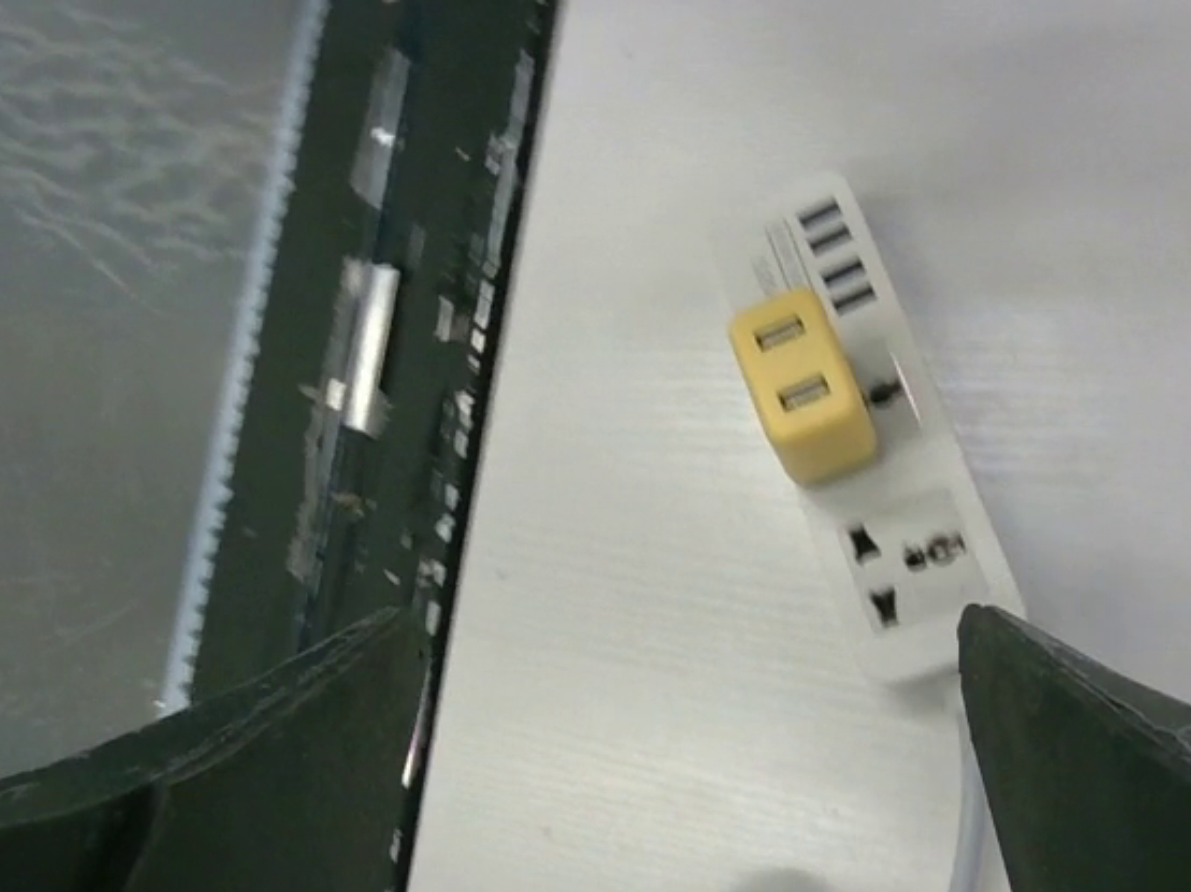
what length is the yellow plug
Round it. 5 centimetres.
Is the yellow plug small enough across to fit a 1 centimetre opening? No.
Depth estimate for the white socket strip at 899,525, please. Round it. 27 centimetres.
